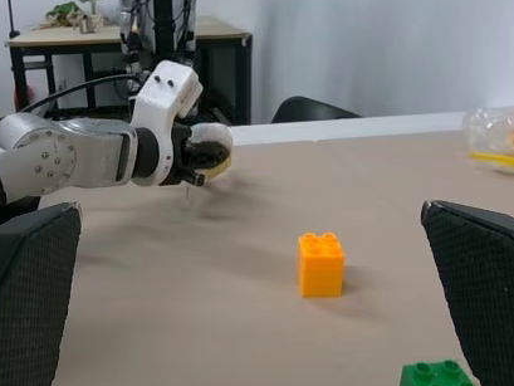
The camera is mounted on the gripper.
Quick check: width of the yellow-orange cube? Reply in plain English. Roughly 3.4 cm.
